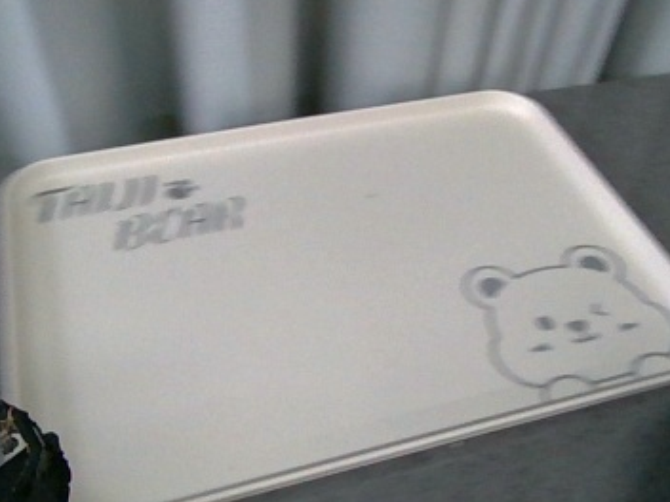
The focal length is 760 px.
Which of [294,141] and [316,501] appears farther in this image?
[294,141]

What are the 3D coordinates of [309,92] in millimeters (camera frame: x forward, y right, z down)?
(618, -21, -126)

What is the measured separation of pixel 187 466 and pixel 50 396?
90 millimetres

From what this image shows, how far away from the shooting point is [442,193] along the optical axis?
0.54 m

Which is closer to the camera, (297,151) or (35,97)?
(35,97)

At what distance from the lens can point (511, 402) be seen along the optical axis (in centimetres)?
40.1

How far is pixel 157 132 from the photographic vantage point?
1.932ft

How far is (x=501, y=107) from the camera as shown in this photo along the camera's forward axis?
604mm

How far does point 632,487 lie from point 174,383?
23.9 cm

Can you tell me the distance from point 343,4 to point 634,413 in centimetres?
34.4

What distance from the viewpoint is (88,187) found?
0.54 m

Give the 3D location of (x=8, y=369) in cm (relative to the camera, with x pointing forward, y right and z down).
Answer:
(40.7, -17.9, 6.5)

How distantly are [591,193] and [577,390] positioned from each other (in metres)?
0.17

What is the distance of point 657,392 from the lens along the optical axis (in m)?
0.41

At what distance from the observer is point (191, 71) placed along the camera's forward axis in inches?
21.92

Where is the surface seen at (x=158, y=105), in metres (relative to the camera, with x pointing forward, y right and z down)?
(0.587, -0.135, -0.111)

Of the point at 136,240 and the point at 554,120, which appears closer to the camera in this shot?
the point at 136,240

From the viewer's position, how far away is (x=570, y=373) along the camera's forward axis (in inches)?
16.38

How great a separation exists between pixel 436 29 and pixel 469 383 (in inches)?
11.16

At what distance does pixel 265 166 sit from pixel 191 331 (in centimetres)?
16.7

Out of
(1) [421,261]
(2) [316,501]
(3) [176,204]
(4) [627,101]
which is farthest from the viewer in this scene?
(4) [627,101]

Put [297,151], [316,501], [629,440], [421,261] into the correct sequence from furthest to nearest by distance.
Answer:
[297,151] > [421,261] > [629,440] > [316,501]

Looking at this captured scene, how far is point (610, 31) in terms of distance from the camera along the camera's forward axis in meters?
0.62
